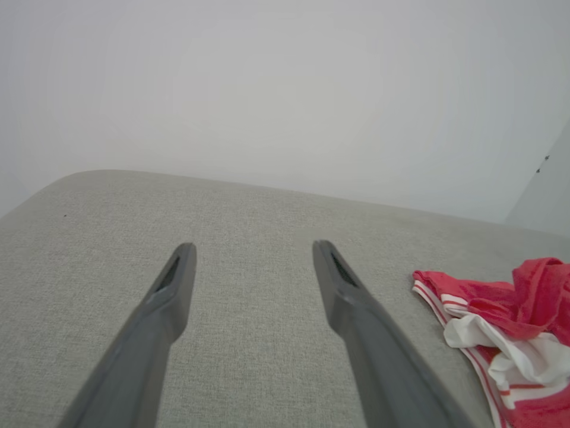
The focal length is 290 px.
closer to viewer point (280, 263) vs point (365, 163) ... point (280, 263)
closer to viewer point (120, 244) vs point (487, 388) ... point (487, 388)
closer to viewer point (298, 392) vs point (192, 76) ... point (298, 392)
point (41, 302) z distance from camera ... 0.224m
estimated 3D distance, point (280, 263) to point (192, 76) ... 0.439m
